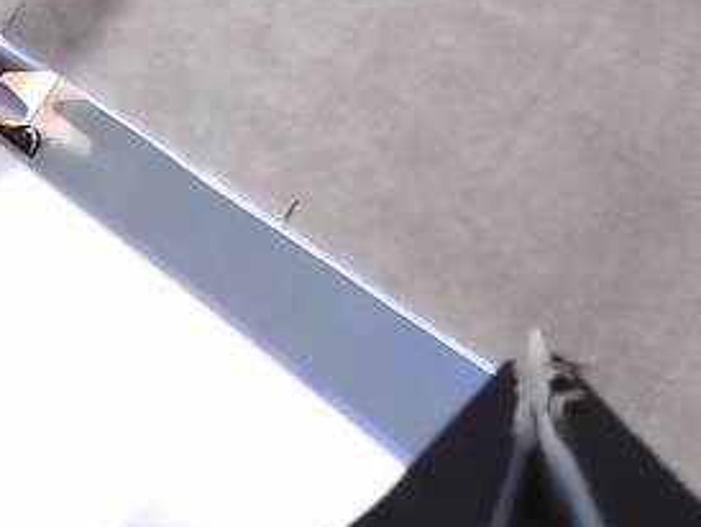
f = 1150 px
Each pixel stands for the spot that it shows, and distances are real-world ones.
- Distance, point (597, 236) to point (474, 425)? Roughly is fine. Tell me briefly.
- The distance of point (597, 236) from point (474, 425) is about 28 centimetres.
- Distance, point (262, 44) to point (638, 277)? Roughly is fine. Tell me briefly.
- The distance of point (262, 44) from point (638, 277) is about 21 centimetres.
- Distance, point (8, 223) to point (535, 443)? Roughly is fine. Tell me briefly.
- The distance of point (8, 223) from point (535, 443) is about 48 centimetres.
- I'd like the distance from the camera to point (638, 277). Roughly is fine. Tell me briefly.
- The depth of point (638, 277) is 37 centimetres.
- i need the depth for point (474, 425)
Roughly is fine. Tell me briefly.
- Measured from the camera, point (474, 425) is 11 centimetres away.
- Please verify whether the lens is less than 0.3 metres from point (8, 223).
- no
